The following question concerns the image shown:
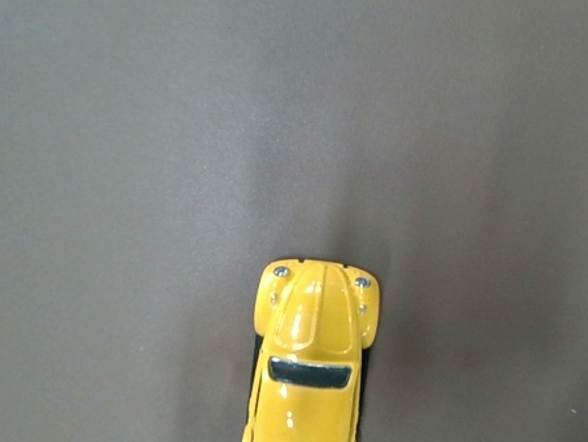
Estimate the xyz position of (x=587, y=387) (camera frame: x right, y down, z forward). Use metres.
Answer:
(0.124, 0.070, 0.200)

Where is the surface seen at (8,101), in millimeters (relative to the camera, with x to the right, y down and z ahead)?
(-109, -45, 211)

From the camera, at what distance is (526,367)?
20.1 cm

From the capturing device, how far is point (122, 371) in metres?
0.211

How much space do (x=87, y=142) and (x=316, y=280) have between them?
0.105 metres

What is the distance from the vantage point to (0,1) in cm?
21.0

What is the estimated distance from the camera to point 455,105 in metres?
0.201

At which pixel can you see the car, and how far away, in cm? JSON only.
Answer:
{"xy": [305, 393], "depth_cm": 17.6}

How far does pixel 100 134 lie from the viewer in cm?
20.9

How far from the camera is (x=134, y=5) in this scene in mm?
207

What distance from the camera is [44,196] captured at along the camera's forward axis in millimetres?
211

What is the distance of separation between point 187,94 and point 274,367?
0.110 meters

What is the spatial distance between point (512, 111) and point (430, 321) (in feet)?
0.298

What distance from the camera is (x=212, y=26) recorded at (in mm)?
206

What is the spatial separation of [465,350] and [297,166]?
10.2cm
